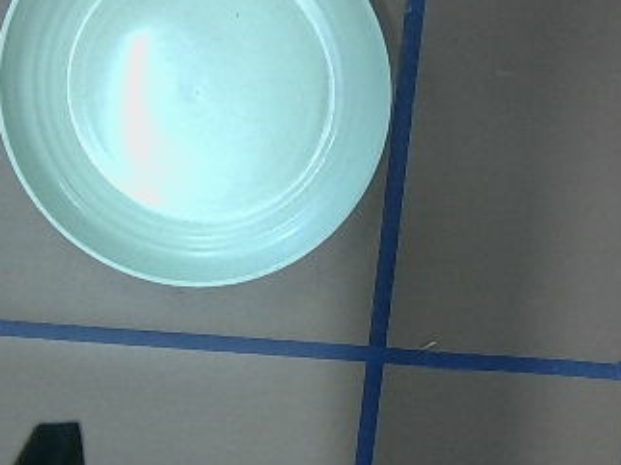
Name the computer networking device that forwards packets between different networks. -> A router
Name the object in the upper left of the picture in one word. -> Plate
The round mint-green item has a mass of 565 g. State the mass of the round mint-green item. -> The round mint-green item has a mass of 565 g.
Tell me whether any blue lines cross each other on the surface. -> Yes, they do.
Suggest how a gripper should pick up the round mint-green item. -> Pinch it gently by the rim.
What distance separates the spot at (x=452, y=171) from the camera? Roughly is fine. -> 48 cm.
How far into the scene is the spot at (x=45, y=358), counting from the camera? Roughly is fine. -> 52 cm.
